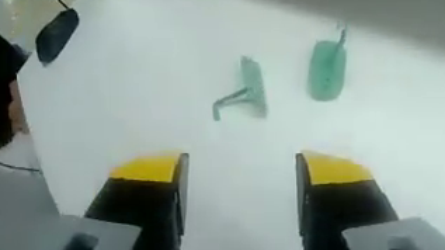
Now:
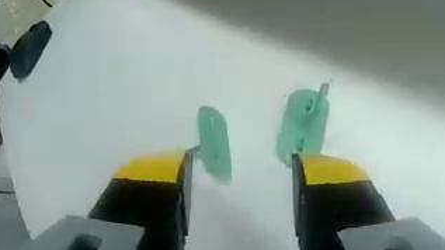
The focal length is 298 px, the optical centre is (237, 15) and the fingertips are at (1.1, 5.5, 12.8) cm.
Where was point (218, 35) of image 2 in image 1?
[247, 9]
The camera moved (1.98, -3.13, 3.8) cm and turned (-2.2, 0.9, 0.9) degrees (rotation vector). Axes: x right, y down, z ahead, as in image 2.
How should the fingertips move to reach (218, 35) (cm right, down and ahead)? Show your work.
Same point in image 1: (247, 9)
Lens distortion: small
Corrected for the turn = (247, 9) rotated by (2.2, -0.9, -0.9) degrees = (242, -3)
Parallax in y = -3 - 35 = -38 px
Pixels from centre = -3 - 15 = -18 px
Depth = (focal length × move down - pixels from centre × move ahead) / parallax = (298 × (-3.13) - (-18) × 3.8) / (-38) = (-932.74 - (-68.4)) / (-38) = -864.34 / (-38) = 22.7 cm
Right of the camera = (x - centre x) × depth / focal length = (218 - 237) × 22.7 / 298 = -1.4 cm
Down from the camera = (y - centre y) × depth / focal length = (35 - 15) × 22.7 / 298 = 1.5 cm
Offset = (right, down, depth) - fingertips = (-1.4, 1.5, 22.7) - (1.1, 5.5, 12.8) = (-2.5, -4.0, 9.9) cm
Between the fingers? no
